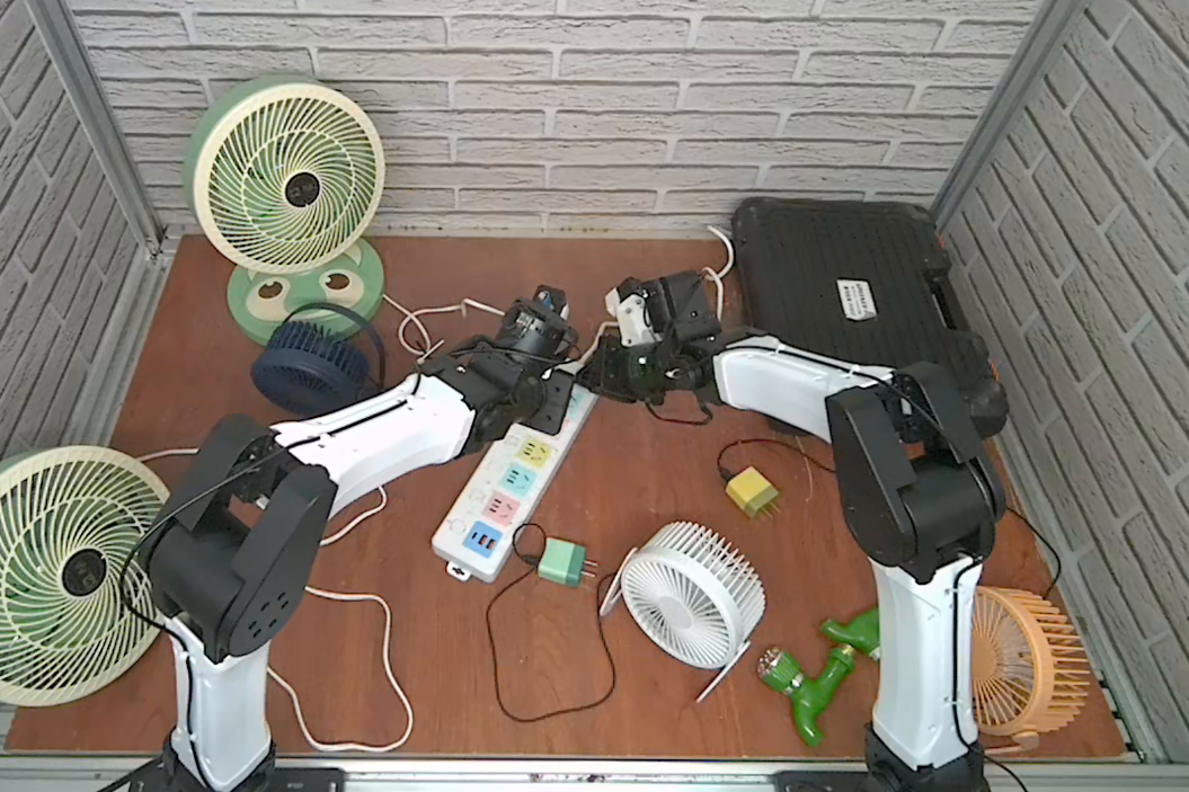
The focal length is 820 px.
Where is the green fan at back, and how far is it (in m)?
(286, 171), 0.930 m
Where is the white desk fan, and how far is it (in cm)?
(691, 595), 76.7 cm
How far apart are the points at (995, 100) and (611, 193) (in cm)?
51.3
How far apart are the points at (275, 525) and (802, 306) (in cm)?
78.8
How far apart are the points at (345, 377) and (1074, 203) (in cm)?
87.6
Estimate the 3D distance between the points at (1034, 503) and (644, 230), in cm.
62.5
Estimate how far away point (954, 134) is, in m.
1.126
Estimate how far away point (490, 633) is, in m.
0.863
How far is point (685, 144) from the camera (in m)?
1.147
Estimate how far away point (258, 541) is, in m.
0.492
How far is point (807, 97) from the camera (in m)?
1.087
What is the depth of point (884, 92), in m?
1.080
